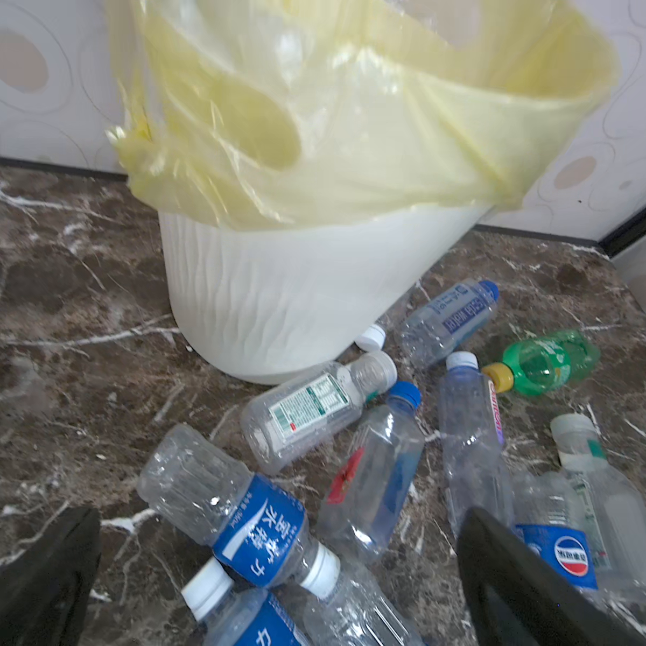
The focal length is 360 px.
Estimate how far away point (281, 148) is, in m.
0.142
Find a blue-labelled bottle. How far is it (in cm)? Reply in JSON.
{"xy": [442, 324], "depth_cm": 40.1}
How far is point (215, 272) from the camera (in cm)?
24.3
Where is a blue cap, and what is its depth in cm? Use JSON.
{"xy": [402, 388], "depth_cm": 36.9}
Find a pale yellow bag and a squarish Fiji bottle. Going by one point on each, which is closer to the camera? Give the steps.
Pale yellow bag: pixel (309, 113), depth ≈ 12.7 cm
Squarish Fiji bottle: pixel (295, 415), depth ≈ 30.4 cm
Compare the depths: 12.7 < 30.4
Closer: pale yellow bag
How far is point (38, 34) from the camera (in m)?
0.366
